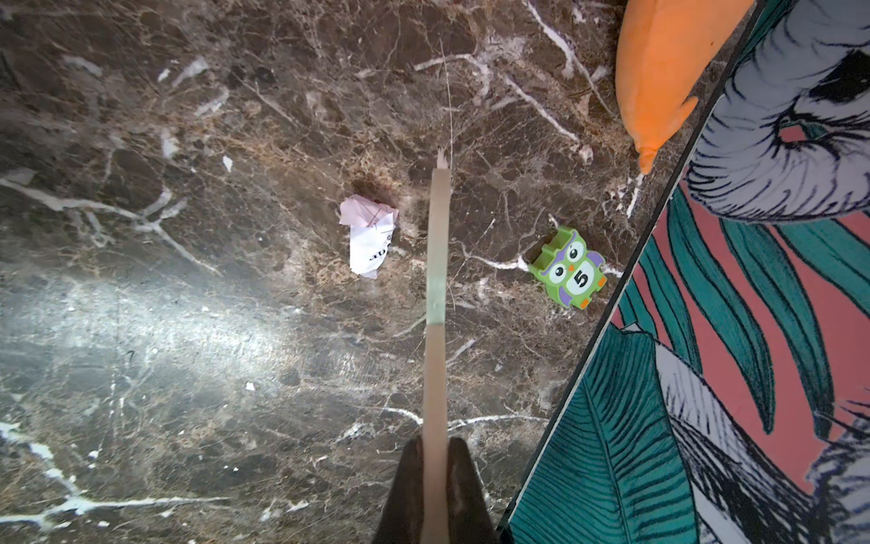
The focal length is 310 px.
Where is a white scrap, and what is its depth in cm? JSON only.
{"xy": [369, 236], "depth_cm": 21.9}
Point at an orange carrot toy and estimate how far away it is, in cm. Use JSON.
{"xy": [659, 70], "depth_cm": 21.0}
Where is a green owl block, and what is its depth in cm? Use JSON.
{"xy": [569, 268], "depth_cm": 27.4}
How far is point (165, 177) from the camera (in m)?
0.188
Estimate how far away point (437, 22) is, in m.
0.202
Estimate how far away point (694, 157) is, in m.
0.352
